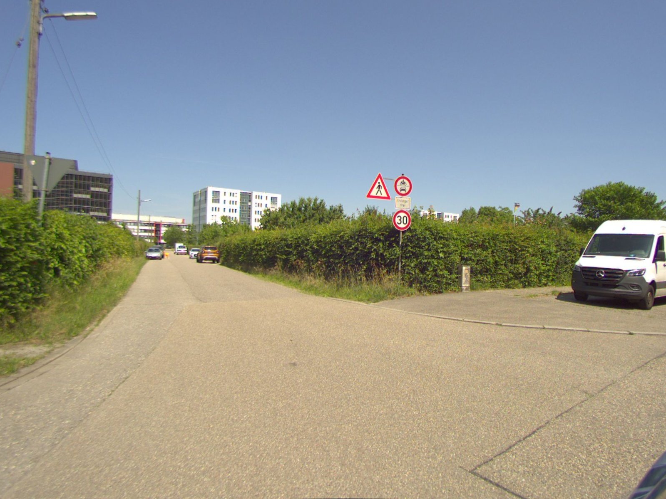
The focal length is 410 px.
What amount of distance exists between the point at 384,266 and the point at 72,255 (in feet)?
26.2

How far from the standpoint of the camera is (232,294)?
13300 millimetres

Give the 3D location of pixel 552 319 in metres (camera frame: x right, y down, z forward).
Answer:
(4.53, 1.39, 8.36)

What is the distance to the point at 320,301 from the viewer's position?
1099 centimetres

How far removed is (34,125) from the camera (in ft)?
34.3

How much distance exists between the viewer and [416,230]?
12.2 m

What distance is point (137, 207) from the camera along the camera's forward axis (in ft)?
169

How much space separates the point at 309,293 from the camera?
13.6 meters

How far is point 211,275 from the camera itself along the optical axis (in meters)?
21.1

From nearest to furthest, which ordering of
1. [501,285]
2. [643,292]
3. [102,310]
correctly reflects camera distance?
[102,310]
[643,292]
[501,285]

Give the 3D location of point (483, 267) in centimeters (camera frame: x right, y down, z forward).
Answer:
(524, 60, 1422)

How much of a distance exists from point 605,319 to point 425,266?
5.02 m

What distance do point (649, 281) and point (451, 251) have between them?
5328 mm

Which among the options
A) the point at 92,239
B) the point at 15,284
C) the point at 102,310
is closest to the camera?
the point at 15,284

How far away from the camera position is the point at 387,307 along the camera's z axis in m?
9.79

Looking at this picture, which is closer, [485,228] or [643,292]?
[643,292]

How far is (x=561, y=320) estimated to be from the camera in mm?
8293

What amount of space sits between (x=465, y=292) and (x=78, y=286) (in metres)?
10.2

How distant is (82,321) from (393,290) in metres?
7.48

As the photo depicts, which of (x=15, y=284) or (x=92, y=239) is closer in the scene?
(x=15, y=284)

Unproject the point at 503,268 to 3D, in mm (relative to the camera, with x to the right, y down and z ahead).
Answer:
(6225, 675, 14853)

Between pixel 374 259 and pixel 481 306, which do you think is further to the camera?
pixel 374 259

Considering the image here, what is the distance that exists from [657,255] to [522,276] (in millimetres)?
4715
